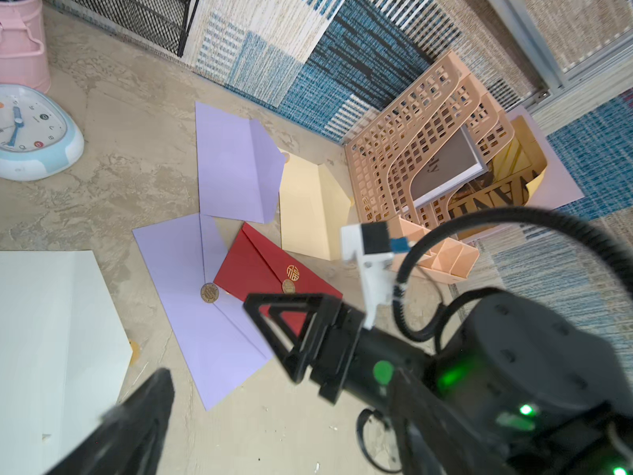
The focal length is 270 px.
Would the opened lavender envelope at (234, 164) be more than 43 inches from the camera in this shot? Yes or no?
No
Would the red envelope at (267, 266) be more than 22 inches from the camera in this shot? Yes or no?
No
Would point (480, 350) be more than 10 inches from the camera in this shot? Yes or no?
No
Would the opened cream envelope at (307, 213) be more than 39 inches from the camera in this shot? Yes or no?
No
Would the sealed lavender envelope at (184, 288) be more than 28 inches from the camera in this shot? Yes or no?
No
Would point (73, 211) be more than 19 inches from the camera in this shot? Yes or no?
No
